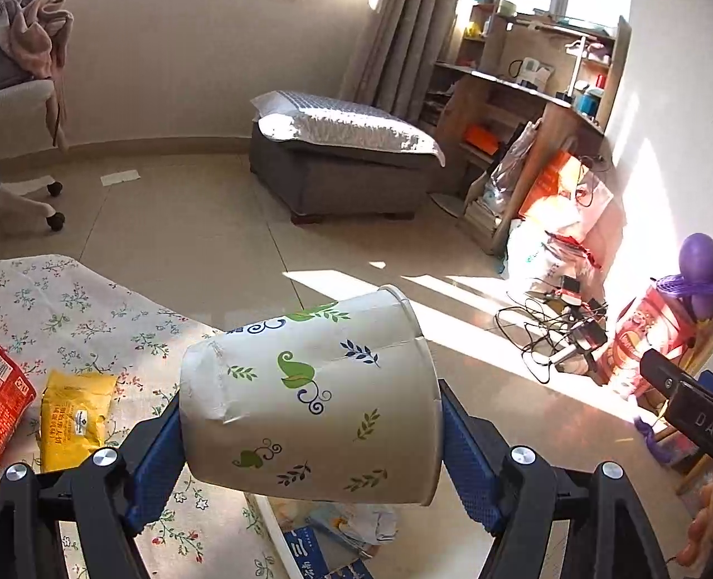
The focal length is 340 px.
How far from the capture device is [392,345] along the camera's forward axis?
0.107 m

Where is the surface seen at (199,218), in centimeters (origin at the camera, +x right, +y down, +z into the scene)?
(-50.3, -23.5, 101.9)

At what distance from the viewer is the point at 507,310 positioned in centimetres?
106.1

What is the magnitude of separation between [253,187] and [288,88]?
644 mm

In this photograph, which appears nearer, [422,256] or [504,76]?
[422,256]

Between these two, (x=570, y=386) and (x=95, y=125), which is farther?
(x=95, y=125)

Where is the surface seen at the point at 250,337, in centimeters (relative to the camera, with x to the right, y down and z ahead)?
(-3.5, 1.6, 10.9)

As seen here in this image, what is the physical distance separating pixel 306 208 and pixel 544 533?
3.658 feet

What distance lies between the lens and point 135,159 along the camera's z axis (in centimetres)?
130.7

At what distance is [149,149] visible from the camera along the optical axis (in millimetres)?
1365

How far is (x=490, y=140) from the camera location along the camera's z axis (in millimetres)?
1495

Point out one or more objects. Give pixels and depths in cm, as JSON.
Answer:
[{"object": "yellow packet", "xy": [73, 421], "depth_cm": 19.5}, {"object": "floral tablecloth", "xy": [43, 320], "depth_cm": 27.5}, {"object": "grey ottoman", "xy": [344, 164], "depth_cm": 104.9}, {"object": "white paper cup", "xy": [316, 404], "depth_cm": 9.4}]

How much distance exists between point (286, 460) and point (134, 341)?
0.299 m

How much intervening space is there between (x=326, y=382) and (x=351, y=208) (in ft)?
3.728

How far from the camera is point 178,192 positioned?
1.128m

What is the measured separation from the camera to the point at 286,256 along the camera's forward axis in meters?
0.968

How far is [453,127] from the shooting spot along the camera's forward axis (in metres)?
1.579

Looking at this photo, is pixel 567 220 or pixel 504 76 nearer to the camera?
pixel 567 220
